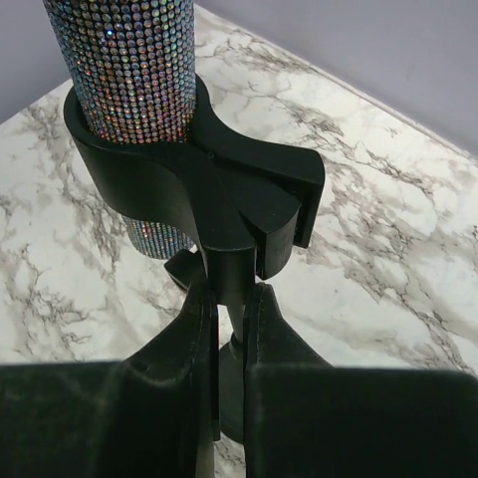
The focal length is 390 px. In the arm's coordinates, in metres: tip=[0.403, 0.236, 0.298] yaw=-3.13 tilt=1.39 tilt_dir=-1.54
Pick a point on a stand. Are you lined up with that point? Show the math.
Stand: pixel (231, 274)
Where the gripper would land if lowered vertically: (237, 292)
Error right in the picture: about 0.003 m
Error up in the picture: about -0.007 m, ignoring height (the point only appears above the landing spot because of the viewpoint)
Picture right, in the arm's axes = (cos(yaw), sin(yaw)) = (cos(-3.13), sin(-3.13)) = (-1.000, -0.012)
Picture up, in the arm's axes = (-sin(yaw), cos(yaw)) = (0.012, -1.000)
Move = error right * picture right + error up * picture up = 0.003 * (-1.000, -0.012) + (-0.007) * (0.012, -1.000) = (-0.003, 0.007) m
Target = tip + move = (0.403, 0.236) + (-0.003, 0.007) = (0.400, 0.243) m
Length of the move = sqrt((-0.003)^2 + 0.007^2) = 0.008 m
Lined up (within 0.02 m)? 0.008 < 0.02, so yes
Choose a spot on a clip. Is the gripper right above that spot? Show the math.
Clip: pixel (181, 189)
Where the gripper would land if lowered vertically: (237, 292)
Error right in the picture: about -0.012 m
Error up in the picture: about 0.017 m
Picture right, in the arm's axes = (cos(yaw), sin(yaw)) = (cos(-3.13), sin(-3.13)) = (-1.000, -0.012)
Picture up, in the arm's axes = (-sin(yaw), cos(yaw)) = (0.012, -1.000)
Move = error right * picture right + error up * picture up = -0.012 * (-1.000, -0.012) + 0.017 * (0.012, -1.000) = (0.012, -0.017) m
Target = tip + move = (0.403, 0.236) + (0.012, -0.017) = (0.415, 0.219) m
Length of the move = sqrt(0.012^2 + (-0.017)^2) = 0.021 m
Lined up (within 0.02 m)? 0.021 >= 0.02, so no
